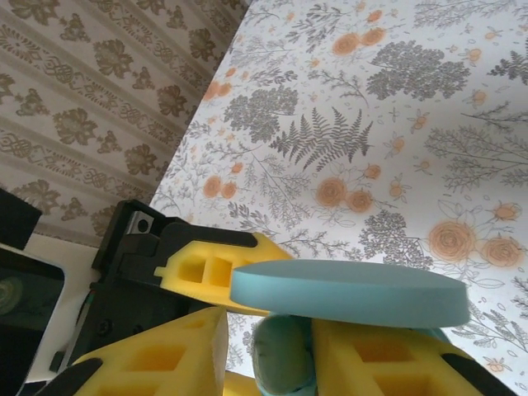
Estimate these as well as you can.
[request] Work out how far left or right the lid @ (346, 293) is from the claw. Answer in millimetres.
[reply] right: 15 millimetres
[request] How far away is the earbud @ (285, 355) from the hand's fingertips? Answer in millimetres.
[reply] about 10 millimetres
